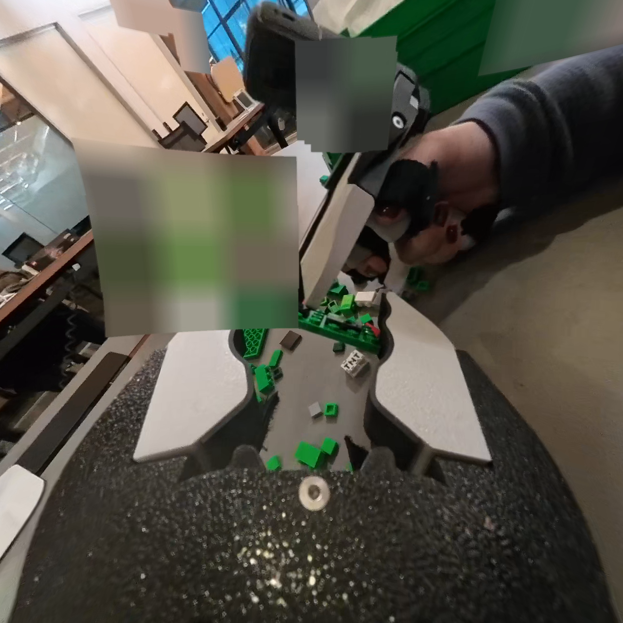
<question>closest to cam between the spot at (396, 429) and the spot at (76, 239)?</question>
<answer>the spot at (396, 429)</answer>
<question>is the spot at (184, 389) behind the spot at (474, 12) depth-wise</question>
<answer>no</answer>
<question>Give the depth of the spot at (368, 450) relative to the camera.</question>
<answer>around 14.8 cm</answer>
